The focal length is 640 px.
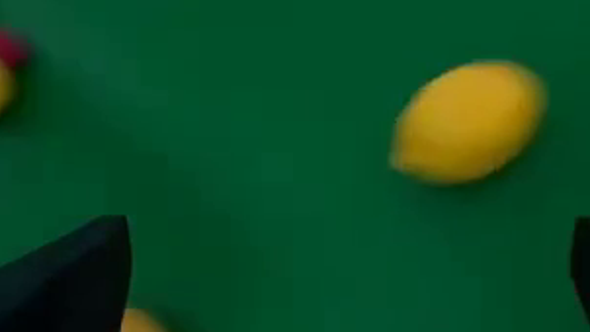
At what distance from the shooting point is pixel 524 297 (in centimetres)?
30.0

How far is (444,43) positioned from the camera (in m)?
0.350

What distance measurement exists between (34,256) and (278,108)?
29.4 cm

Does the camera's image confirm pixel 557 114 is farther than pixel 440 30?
No

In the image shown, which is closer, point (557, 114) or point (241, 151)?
point (557, 114)

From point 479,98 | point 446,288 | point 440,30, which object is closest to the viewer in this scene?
point 479,98

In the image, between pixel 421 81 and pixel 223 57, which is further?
pixel 223 57

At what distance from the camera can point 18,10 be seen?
48.7cm

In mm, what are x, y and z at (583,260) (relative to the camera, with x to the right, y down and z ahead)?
(48, 16, 106)

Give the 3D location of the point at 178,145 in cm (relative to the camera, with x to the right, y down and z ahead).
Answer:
(-7.2, -1.3, 39.7)

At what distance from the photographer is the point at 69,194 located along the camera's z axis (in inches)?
16.46

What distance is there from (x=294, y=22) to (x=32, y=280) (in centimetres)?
32.8

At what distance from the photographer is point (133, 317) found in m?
0.332

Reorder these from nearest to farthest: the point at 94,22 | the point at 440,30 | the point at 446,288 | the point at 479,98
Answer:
the point at 479,98 → the point at 446,288 → the point at 440,30 → the point at 94,22

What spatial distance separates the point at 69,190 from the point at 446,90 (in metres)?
0.256

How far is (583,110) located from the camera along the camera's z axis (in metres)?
0.312

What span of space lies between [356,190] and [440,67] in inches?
3.21

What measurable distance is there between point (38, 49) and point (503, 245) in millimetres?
352

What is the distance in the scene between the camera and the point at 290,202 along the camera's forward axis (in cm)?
35.8

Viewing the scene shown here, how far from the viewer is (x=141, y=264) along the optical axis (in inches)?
15.08

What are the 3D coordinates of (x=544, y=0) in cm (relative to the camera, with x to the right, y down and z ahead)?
(13.3, -8.8, 33.5)

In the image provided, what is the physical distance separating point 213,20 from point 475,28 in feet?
0.550

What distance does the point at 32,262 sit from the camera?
0.087m
